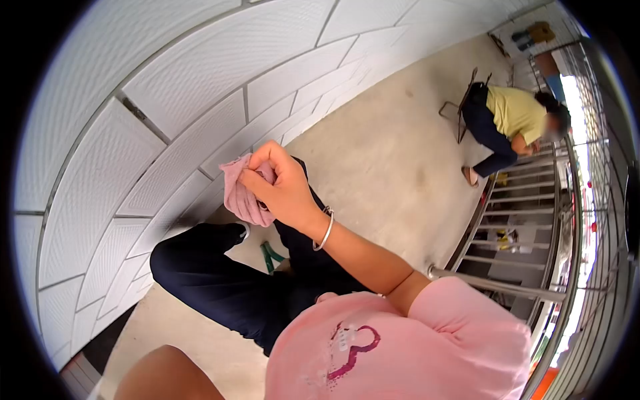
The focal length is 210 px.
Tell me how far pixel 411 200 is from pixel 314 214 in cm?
95.8

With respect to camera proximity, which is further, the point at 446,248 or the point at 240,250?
the point at 446,248

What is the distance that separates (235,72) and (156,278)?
1.397 feet

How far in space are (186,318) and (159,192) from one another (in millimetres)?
716

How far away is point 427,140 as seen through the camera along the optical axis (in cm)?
116.2

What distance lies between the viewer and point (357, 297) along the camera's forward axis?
1.246 feet

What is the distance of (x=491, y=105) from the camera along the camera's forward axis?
0.803m

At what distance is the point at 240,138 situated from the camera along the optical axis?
1.345 ft

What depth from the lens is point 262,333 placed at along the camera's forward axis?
0.425m

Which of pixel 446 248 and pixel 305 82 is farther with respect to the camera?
pixel 446 248

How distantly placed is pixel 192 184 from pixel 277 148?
283 millimetres

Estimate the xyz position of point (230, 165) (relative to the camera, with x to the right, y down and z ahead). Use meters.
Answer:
(-0.114, -0.054, 0.216)

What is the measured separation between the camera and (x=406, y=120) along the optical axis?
1.094 meters

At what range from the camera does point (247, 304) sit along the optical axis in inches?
16.09

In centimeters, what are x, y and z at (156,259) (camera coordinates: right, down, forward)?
(-38.8, 10.6, 33.4)

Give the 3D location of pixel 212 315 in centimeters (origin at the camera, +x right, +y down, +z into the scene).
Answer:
(-27.0, 24.1, 38.1)

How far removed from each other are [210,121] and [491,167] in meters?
1.561

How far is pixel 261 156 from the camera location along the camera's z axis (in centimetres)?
23.2

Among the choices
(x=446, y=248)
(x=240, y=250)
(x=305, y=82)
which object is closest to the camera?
(x=305, y=82)

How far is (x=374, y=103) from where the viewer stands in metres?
1.031

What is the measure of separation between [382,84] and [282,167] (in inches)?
45.77

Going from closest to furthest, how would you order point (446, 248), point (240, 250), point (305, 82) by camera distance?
1. point (305, 82)
2. point (240, 250)
3. point (446, 248)
